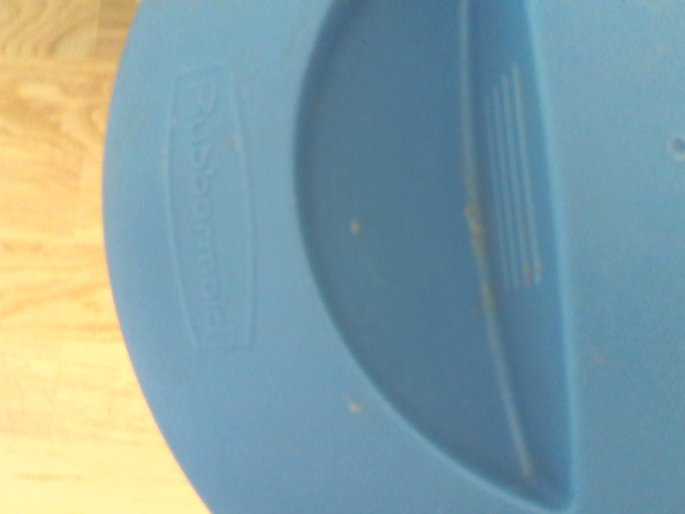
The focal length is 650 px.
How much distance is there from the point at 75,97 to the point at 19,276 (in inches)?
3.89

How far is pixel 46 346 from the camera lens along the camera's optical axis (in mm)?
336

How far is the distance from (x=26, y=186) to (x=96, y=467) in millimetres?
150

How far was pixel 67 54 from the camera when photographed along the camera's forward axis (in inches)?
13.85

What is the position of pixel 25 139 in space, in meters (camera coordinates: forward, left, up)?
(0.347, 0.169, 0.059)

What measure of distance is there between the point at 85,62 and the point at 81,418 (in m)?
0.187

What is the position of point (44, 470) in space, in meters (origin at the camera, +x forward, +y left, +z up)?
(0.330, 0.151, -0.111)

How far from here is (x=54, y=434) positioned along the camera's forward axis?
1.088 ft

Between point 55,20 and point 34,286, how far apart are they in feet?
0.471

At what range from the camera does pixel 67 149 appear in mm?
346

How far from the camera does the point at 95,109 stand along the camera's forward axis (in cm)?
34.8

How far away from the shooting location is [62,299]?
13.31 inches

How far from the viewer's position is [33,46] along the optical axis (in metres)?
0.352

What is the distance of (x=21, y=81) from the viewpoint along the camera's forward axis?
350 millimetres

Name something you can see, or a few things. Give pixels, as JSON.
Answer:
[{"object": "blue lid", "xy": [353, 258]}]
